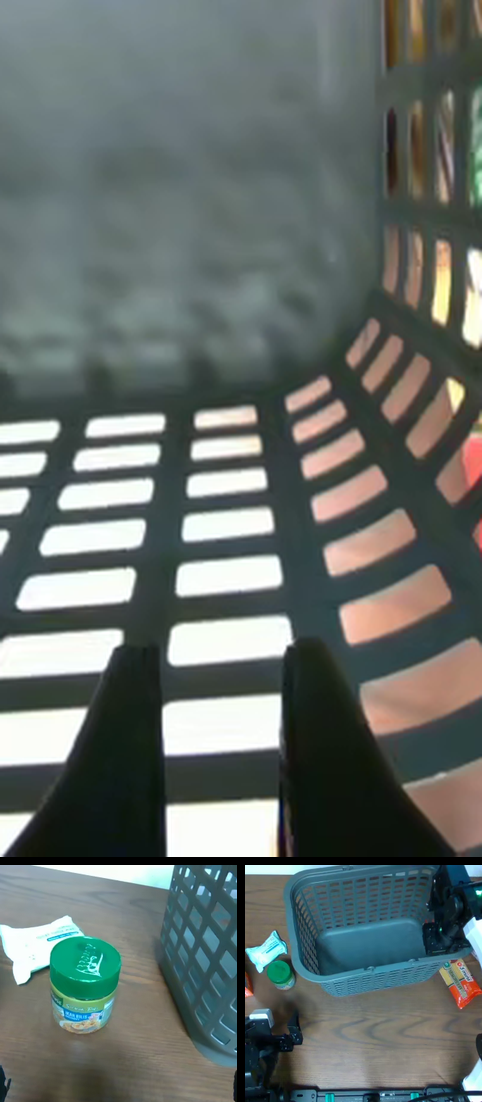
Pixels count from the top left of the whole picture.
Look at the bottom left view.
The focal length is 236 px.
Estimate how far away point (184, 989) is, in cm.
27.1
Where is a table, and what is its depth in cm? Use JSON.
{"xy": [118, 1097], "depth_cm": 21.8}
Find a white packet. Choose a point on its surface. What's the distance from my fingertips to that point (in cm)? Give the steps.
Where the fingertips would meet: at (117, 1079), depth ≈ 9.5 cm
White packet: at (37, 938), depth ≈ 29.5 cm
Forward = object depth - fingertip depth = 29.5 - 9.5 = 20.0 cm
Right of the fingertips ≈ -10.2 cm
Down from the fingertips ≈ -10.7 cm
Total distance = √(forward² + right² + down²) = √(20.0² + (-10.2)² + (-10.7)²) = 24.9 cm
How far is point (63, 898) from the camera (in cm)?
45.4
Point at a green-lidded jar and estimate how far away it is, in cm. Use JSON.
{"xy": [85, 983], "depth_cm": 19.8}
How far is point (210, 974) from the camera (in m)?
0.211
